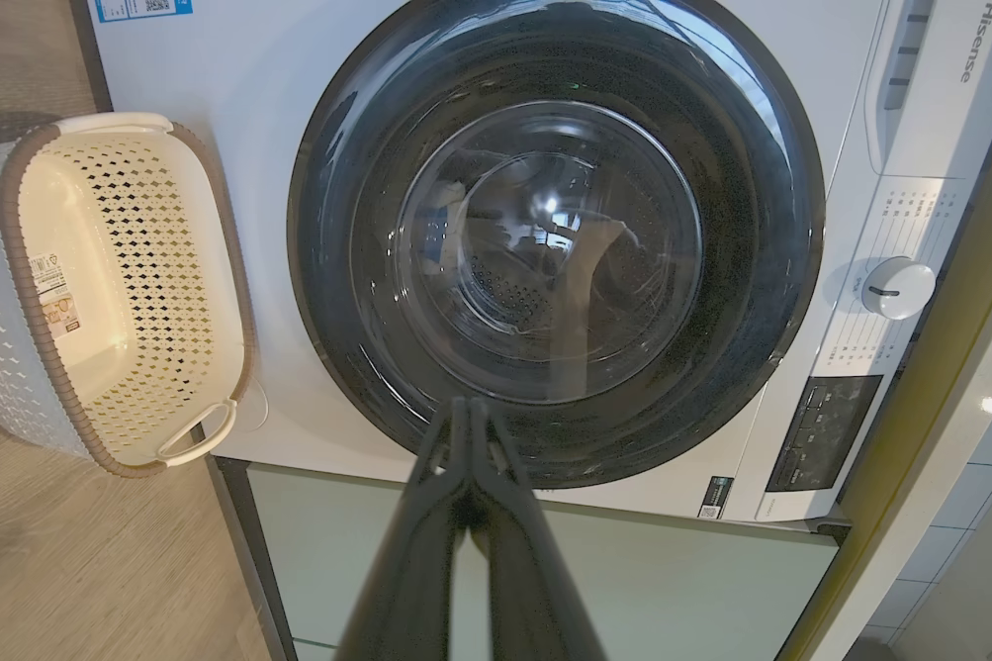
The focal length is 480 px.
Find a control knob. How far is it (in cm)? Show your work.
Pixel: (897, 287)
Opposite edges: (867, 275), (927, 301)
Apparent size = sqrt((927 - 867)**2 + (301 - 275)**2) = 65 px
Real size ~ 5.6 cm
Depth = focal length * real size / apparent size = 480 * 5.6 / 65 = 41.4 cm
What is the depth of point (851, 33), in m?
0.352
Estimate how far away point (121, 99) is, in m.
0.475
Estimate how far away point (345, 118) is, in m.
0.409
